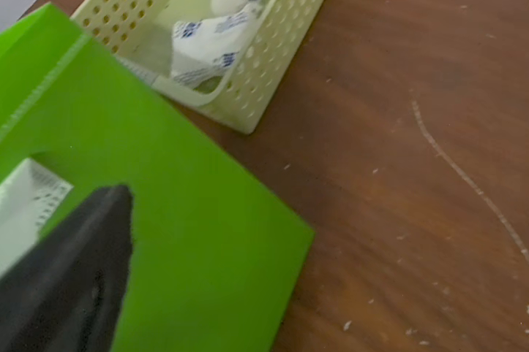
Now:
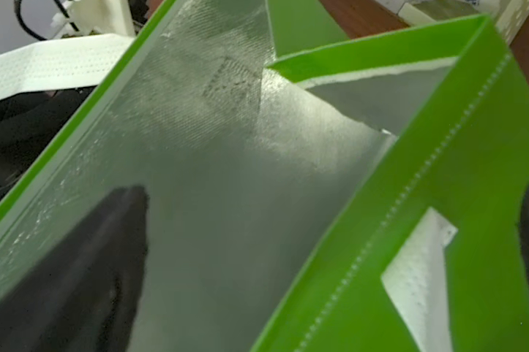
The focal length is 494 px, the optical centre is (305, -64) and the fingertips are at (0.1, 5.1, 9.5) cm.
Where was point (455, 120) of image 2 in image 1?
[36, 84]
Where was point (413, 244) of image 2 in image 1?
[4, 182]
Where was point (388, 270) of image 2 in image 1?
out of view
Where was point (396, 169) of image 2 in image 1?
out of view
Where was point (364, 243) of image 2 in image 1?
out of view
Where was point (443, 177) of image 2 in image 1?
[37, 131]
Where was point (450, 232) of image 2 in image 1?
[61, 185]
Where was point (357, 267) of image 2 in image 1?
out of view
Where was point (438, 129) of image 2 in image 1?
[19, 90]
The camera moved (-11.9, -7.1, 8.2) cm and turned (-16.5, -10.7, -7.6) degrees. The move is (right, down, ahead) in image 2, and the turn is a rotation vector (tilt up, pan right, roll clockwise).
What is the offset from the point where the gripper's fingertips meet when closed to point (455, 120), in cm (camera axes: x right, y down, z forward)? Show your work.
Match in image 1: (36, 84)
Lens distortion: small
Without the rotation = (36, 84) rotated by (16.5, 10.7, 7.6) degrees = (146, -95)
Shift in x = 146 - 455 = -309 px
Pixels from centre = 146 - 305 = -159 px
Depth = (focal length · move right - pixels from centre · move ahead) / shift = (494 · (-11.9) - (-159) · 8.2) / (-309) = (-5878.6 - (-1303.8)) / (-309) = -4574.8 / (-309) = 14.8 cm
Right of the camera ≈ 4.5 cm
Down from the camera ≈ 5.2 cm
From the fingertips = (right, down, depth) - fingertips = (4.5, 5.2, 14.8) - (0.1, 5.1, 9.5) = (4.4, 0.1, 5.3) cm
Between the fingers? no
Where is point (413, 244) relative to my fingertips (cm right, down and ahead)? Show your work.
Match in image 1: (4, 182)
Lens distortion: small
Without the rotation = (4, 182) rotated by (16.5, 10.7, 7.6) degrees = (121, -19)
Shift in x = 121 - 413 = -292 px
Pixels from centre = 121 - 305 = -184 px
Depth = (focal length · move right - pixels from centre · move ahead) / shift = (494 · (-11.9) - (-184) · 8.2) / (-292) = (-5878.6 - (-1508.8)) / (-292) = -4369.8 / (-292) = 15.0 cm
Right of the camera ≈ 3.3 cm
Down from the camera ≈ 8.8 cm
From the fingertips = (right, down, depth) - fingertips = (3.3, 8.8, 15.0) - (0.1, 5.1, 9.5) = (3.2, 3.7, 5.5) cm
Between the fingers? no
